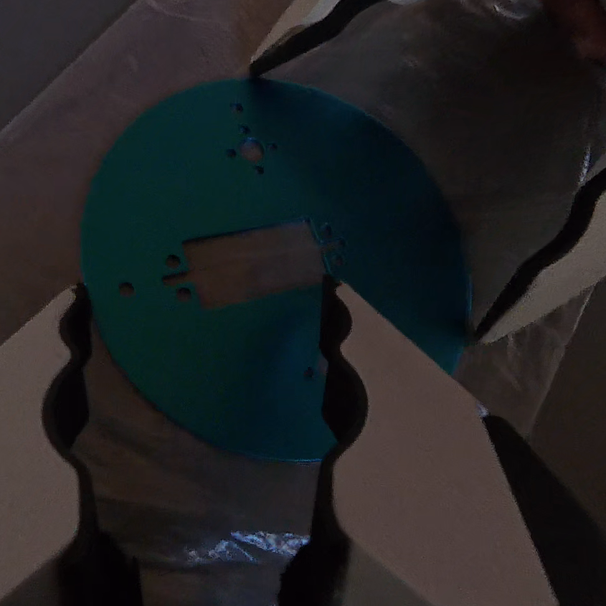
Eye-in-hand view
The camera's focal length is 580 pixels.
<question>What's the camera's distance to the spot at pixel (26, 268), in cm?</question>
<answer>14.3 centimeters</answer>
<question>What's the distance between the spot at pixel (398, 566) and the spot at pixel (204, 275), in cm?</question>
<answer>10.8 centimeters</answer>
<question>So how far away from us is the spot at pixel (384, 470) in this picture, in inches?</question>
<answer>3.3 inches</answer>
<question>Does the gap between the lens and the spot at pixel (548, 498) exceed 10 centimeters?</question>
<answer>no</answer>
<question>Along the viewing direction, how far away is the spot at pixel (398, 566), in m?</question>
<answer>0.069 meters</answer>
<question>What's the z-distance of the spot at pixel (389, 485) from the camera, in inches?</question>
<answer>3.2 inches</answer>
